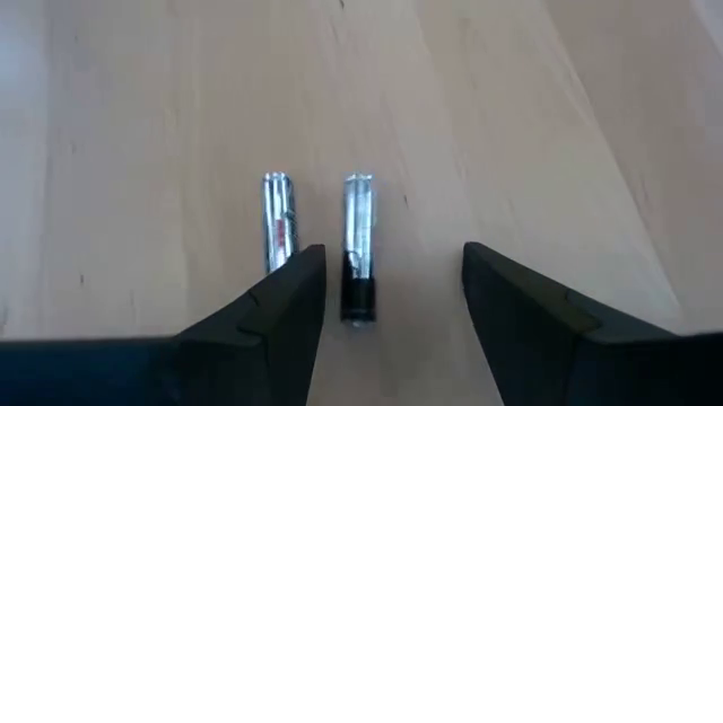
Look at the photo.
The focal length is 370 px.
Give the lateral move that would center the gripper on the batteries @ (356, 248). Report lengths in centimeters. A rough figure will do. Probably 1 cm to the left.
